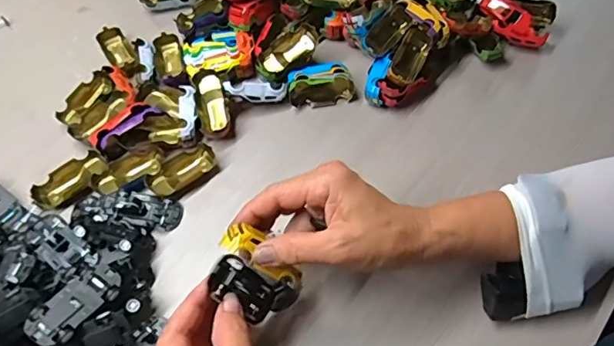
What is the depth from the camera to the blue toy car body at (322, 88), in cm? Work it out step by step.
Opposite edges: (287, 92), (353, 82)
Real span across the view ~ 7.0 cm
Apparent span = sqrt((353 - 287)**2 + (92 - 82)**2) = 67 px
Focal length ~ 480 px
Depth = focal length * real span / apparent span = 480 * 7.0 / 67 = 50.1 cm
